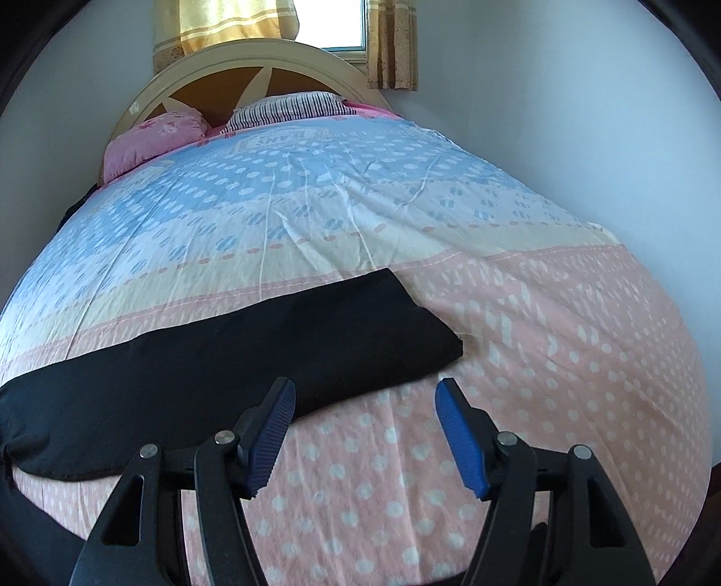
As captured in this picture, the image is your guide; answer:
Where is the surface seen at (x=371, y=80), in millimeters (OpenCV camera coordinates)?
(42, -1282, 1152)

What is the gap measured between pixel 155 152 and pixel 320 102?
0.776 m

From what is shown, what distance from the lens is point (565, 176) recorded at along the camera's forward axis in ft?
3.007

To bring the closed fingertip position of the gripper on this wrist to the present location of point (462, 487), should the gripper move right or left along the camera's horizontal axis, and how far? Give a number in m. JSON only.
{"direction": "right", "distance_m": 0.054}

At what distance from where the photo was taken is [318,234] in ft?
1.032

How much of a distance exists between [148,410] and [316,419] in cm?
13.3

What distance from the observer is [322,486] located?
0.430 ft

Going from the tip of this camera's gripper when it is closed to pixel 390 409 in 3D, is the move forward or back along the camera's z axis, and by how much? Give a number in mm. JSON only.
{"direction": "forward", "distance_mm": 37}

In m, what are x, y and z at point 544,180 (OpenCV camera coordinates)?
(0.904, -0.645, 1.065)

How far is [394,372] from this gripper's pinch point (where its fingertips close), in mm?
53

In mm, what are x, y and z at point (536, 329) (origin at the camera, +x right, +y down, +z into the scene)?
(144, 17, 200)

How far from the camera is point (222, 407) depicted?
15.8cm

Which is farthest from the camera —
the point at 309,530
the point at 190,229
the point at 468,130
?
the point at 468,130

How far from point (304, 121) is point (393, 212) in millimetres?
875

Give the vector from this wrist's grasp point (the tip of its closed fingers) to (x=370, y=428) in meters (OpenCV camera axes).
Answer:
(0.003, 0.036, 0.028)

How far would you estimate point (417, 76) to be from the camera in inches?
46.24

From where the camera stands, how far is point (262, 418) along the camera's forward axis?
0.274 feet

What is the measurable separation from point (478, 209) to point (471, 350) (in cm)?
26.2

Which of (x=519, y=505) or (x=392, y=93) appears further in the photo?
(x=392, y=93)

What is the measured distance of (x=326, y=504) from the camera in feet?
0.404

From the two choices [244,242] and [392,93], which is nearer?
[244,242]

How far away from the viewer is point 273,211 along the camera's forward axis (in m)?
0.363

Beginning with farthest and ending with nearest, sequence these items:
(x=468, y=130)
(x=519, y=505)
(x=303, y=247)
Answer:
(x=468, y=130)
(x=303, y=247)
(x=519, y=505)

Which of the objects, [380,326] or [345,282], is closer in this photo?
[380,326]

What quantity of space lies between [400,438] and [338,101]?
4.359ft

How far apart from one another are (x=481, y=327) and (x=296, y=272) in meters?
0.179

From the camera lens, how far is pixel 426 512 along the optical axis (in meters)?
0.117
